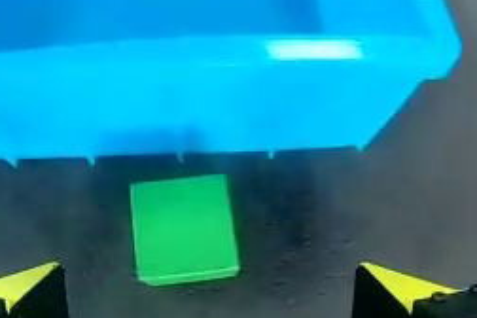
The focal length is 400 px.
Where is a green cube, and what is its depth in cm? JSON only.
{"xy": [184, 229], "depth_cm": 11.5}
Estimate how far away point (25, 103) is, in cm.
10.6
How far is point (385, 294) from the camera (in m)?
0.085
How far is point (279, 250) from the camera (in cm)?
13.6
